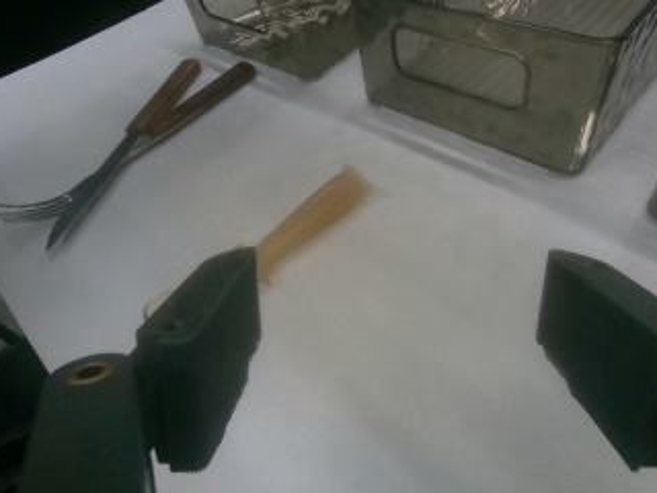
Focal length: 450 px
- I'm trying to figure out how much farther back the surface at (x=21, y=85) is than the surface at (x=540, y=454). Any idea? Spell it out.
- Twenty-seven centimetres.
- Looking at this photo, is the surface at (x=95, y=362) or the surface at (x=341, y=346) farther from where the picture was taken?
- The surface at (x=341, y=346).
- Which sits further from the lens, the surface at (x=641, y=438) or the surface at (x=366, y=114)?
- The surface at (x=366, y=114).
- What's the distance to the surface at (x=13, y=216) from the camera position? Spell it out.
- Thirty centimetres.
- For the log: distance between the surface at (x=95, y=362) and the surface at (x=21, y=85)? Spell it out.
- Forty-six centimetres.
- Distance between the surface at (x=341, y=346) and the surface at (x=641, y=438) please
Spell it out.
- Fourteen centimetres.
